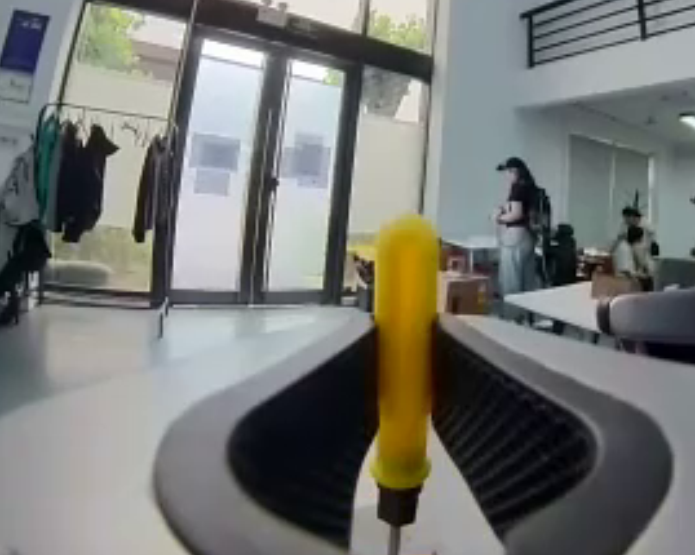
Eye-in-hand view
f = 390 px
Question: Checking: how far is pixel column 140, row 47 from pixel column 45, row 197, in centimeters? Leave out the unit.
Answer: 138.8

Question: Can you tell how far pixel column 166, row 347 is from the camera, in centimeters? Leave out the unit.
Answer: 264.3

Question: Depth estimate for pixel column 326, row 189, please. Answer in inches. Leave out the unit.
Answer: 143.3

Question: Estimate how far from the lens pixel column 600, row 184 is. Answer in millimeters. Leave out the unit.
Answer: 5041

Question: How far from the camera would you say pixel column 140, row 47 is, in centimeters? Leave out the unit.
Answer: 259.7

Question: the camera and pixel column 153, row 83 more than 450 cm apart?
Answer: Nope

